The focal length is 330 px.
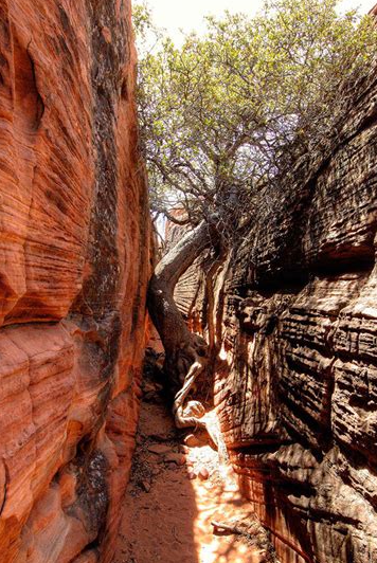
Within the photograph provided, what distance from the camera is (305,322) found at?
444 centimetres

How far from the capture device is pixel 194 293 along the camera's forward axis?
12297 millimetres

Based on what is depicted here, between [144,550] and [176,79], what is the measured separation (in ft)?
28.1

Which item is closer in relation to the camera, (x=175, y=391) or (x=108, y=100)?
(x=108, y=100)

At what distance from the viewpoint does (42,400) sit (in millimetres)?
2538

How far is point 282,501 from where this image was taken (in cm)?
426

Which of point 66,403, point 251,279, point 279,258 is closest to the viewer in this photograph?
point 66,403

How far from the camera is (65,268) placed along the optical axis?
306cm

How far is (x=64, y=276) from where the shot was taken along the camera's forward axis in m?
3.05

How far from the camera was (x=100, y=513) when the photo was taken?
12.9ft

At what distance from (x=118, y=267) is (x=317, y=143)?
417 cm

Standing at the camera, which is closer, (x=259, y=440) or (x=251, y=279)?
(x=259, y=440)

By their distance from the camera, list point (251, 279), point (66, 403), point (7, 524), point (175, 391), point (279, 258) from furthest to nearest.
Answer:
point (175, 391) → point (251, 279) → point (279, 258) → point (66, 403) → point (7, 524)

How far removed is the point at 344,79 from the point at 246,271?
358cm

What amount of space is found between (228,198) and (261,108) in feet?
8.64

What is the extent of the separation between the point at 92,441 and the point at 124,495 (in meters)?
1.87

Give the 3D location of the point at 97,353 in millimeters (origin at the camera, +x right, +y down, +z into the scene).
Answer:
(-1175, 951, 4196)

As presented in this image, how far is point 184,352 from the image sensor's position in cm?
944

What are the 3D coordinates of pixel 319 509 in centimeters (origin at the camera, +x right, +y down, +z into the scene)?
(142, 248, 340)

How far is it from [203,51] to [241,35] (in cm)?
81

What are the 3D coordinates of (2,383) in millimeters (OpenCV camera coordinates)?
(-1169, 646, 1999)

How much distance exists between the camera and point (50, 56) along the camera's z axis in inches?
109
